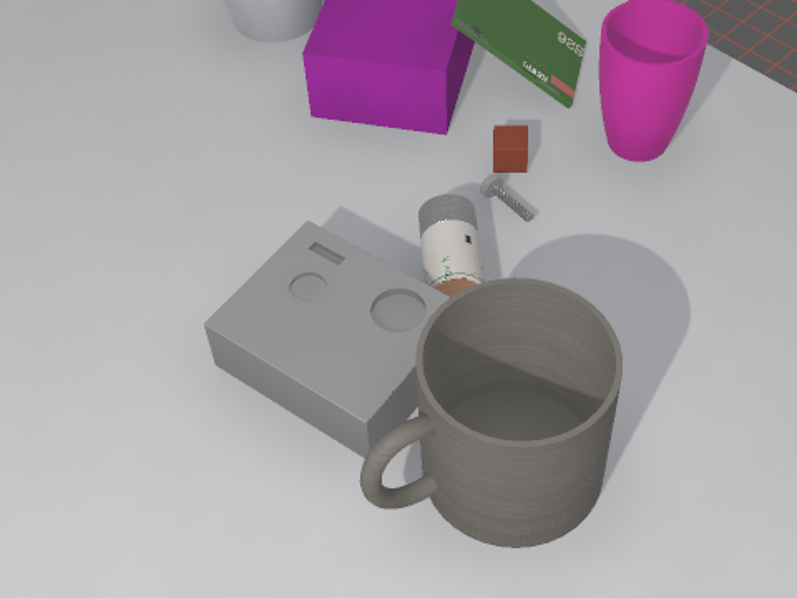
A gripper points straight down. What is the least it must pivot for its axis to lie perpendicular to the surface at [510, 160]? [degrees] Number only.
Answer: 90
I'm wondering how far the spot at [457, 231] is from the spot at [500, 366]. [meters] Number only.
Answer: 0.09
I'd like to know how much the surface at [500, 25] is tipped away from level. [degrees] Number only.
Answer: 37
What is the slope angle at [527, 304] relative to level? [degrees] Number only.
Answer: 90
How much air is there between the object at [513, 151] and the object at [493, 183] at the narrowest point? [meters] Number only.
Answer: 0.01
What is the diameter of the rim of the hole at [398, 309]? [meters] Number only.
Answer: 0.03
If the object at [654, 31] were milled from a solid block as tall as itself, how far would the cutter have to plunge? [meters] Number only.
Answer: 0.08
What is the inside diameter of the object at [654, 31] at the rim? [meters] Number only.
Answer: 0.05
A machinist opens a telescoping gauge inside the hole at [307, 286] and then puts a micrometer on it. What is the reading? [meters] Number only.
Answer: 0.02
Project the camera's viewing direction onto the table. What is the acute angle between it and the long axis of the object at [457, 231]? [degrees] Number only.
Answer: 0
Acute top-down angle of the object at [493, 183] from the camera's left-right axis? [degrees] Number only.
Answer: 52
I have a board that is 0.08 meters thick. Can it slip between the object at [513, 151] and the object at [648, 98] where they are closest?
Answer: No.
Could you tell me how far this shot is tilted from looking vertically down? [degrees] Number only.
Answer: 38
